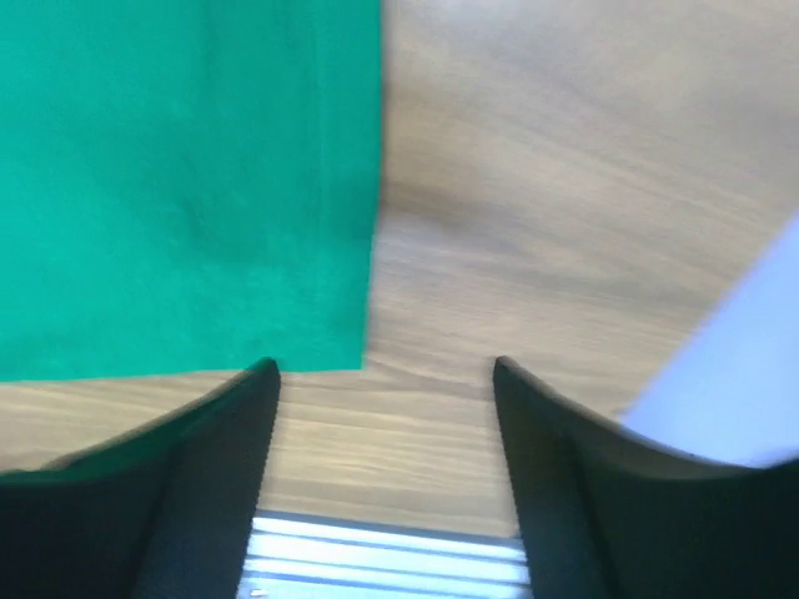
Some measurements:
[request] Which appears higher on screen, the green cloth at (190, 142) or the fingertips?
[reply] the green cloth at (190, 142)
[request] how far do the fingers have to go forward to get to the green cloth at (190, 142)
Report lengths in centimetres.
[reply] 6.5 centimetres
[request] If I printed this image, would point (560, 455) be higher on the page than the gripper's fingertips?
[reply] no
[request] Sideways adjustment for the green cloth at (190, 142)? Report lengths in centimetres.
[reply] 6.5 centimetres to the left
